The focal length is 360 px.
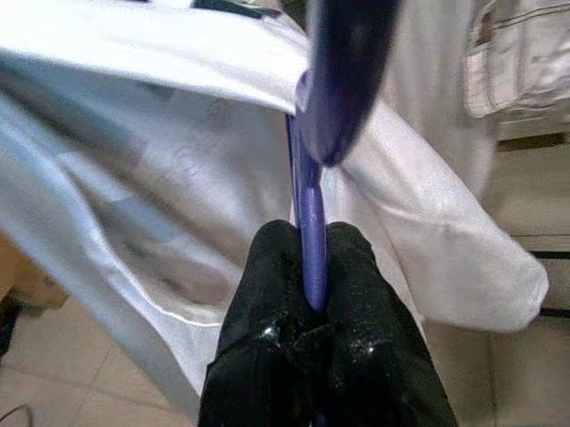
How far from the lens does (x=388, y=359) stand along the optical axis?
0.054 meters

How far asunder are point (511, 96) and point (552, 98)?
0.321 ft

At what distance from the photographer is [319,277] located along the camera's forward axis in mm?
69

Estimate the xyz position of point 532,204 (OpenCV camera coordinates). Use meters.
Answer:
(0.587, -0.001, 0.869)

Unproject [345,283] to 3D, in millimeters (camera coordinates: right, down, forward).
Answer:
(10, 15, 67)

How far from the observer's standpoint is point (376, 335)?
57 millimetres

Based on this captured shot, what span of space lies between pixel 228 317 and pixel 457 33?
472 mm

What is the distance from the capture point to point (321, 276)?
69 mm

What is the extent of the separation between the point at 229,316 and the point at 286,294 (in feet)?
0.037

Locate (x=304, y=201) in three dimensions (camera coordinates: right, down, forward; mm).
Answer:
(3, -1, 72)

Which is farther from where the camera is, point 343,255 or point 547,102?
point 547,102

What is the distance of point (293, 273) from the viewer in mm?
70

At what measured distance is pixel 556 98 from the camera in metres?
0.366

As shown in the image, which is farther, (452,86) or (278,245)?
(452,86)

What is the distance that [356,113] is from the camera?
5.8 cm

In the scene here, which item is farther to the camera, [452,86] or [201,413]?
[452,86]

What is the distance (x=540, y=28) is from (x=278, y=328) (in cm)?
53.8

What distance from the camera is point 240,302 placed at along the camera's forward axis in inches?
2.59

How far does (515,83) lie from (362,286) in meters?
0.510

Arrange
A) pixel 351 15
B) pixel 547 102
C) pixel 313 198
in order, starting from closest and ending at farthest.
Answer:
pixel 351 15
pixel 313 198
pixel 547 102

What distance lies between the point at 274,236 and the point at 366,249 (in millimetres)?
21

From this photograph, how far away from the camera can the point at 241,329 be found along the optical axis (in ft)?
0.196

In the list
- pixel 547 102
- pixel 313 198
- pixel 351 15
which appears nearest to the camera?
pixel 351 15
